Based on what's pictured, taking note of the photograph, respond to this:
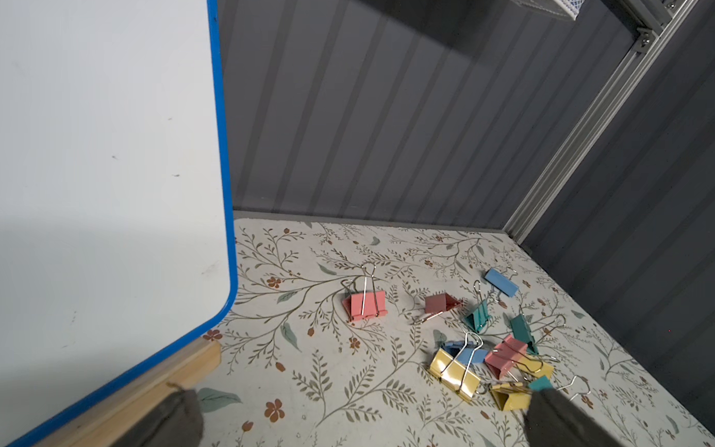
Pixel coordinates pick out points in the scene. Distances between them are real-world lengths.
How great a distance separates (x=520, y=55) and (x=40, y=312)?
61.9cm

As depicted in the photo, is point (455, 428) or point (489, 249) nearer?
point (455, 428)

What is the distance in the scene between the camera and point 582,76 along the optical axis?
2.060ft

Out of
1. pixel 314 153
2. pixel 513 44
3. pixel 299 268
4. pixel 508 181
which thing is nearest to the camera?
pixel 299 268

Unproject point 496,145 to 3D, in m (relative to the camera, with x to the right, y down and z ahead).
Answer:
(0.260, -0.137, 0.644)

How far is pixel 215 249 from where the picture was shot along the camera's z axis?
0.683 feet

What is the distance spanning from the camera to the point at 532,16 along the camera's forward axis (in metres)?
0.50

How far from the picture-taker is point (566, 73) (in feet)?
1.99

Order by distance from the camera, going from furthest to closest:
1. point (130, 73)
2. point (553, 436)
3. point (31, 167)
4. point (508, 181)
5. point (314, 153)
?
1. point (508, 181)
2. point (314, 153)
3. point (130, 73)
4. point (31, 167)
5. point (553, 436)

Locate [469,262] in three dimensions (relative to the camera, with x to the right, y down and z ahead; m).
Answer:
(0.193, 0.061, 0.599)

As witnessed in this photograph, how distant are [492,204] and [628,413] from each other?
1.328ft

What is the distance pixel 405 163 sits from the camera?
0.57m

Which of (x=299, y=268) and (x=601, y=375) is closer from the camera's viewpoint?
(x=299, y=268)

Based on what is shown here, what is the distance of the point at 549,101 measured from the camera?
63.2cm

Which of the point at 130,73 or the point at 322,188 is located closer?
the point at 130,73

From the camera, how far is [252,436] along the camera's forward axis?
26.2 cm

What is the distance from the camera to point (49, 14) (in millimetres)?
123

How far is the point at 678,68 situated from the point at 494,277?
0.49 m

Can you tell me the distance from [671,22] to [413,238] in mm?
578

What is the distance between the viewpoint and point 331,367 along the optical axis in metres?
0.33

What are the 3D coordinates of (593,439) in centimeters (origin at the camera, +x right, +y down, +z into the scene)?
(4.9, 4.2, 7.4)

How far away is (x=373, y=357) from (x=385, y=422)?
61mm

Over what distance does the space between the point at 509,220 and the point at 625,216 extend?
22.5cm
